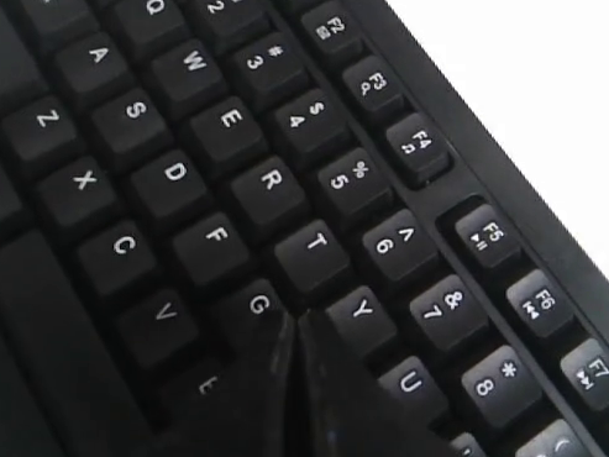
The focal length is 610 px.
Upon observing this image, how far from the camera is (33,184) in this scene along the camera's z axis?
143 mm

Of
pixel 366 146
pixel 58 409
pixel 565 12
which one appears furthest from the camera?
pixel 565 12

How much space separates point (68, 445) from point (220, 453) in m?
0.08

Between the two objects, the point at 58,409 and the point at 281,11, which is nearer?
the point at 58,409

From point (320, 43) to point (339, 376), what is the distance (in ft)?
0.32

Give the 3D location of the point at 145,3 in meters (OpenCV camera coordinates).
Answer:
(-0.041, -0.058, 0.157)

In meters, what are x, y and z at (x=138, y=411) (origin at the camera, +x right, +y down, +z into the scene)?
(-0.036, 0.039, 0.131)

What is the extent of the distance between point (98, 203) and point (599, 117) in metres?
0.14

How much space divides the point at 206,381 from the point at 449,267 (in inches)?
2.42

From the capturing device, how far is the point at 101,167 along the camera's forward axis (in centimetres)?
14.7

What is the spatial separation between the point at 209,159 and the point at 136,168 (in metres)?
0.02

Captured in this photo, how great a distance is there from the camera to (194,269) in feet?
0.46

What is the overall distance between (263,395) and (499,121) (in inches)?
5.03

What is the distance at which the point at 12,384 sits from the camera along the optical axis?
13.3 centimetres

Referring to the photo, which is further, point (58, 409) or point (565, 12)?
point (565, 12)

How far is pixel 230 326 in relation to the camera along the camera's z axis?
0.14m

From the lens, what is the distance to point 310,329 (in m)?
0.11

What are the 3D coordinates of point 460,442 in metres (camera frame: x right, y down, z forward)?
(0.033, 0.045, 0.132)

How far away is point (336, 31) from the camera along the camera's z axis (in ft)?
0.52

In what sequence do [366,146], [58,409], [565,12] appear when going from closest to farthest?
[58,409] < [366,146] < [565,12]

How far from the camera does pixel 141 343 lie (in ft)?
0.44

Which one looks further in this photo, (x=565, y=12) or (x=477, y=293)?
(x=565, y=12)

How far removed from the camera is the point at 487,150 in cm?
15.4
